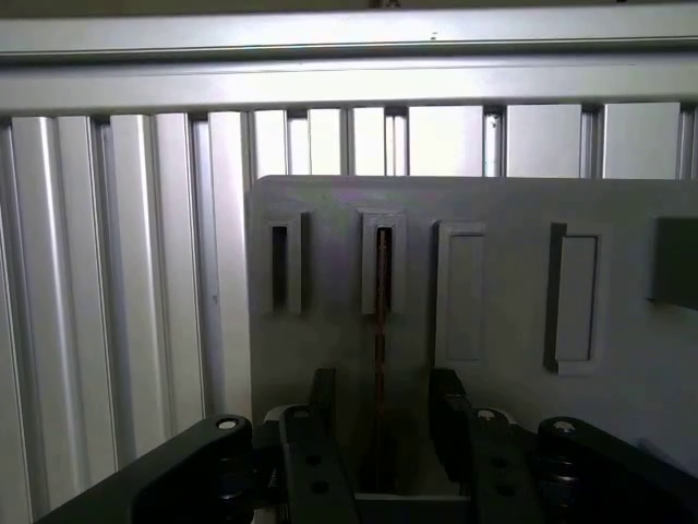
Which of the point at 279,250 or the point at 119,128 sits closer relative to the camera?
the point at 279,250

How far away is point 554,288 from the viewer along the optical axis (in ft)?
0.546

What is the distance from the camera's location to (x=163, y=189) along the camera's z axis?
175mm

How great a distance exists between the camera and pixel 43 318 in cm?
18.0

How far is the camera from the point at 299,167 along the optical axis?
0.174 meters

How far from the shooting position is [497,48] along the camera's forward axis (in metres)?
0.170

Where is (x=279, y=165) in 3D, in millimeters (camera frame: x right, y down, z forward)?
(-28, -41, 173)

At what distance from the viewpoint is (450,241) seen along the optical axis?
0.161 m

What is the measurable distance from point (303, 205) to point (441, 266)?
0.186 feet

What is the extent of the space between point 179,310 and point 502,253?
0.436 feet

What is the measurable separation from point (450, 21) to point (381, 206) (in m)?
0.078

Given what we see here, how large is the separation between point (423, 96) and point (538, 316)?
98mm

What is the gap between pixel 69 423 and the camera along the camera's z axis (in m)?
0.185

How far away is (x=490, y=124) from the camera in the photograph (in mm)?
173

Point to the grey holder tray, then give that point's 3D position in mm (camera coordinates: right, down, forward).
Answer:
(501, 219), at (58, -18, 166)

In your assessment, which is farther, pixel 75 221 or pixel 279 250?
pixel 75 221

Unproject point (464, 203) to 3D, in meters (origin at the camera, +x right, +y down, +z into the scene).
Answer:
(0.044, -0.024, 0.165)
